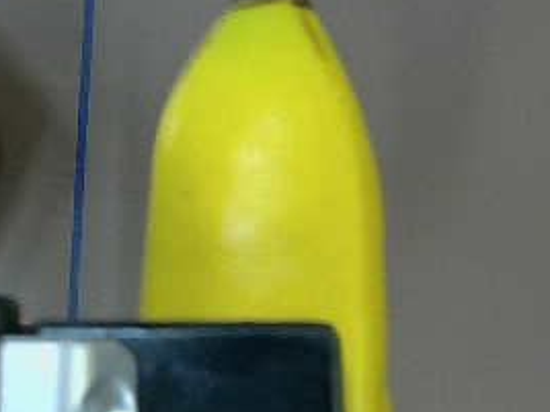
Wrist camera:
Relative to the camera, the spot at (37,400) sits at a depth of 10.0 centimeters.
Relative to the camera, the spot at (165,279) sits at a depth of 13.2 centimeters.
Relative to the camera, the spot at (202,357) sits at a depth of 10.5 centimeters.
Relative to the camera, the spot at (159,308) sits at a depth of 13.1 centimeters.
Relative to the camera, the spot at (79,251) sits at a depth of 65.4 centimeters.
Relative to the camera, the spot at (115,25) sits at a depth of 62.4 centimeters.
